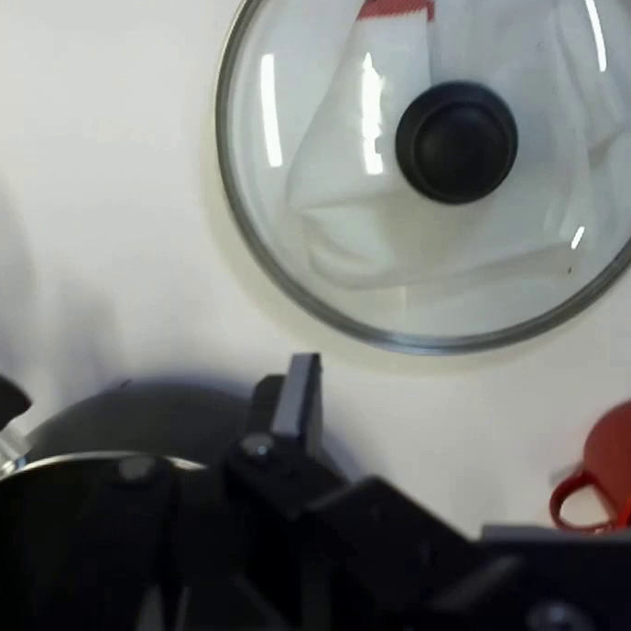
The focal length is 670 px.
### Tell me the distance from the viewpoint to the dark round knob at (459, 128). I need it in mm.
Approximately 334 mm.

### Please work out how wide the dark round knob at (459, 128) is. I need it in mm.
Approximately 61 mm.

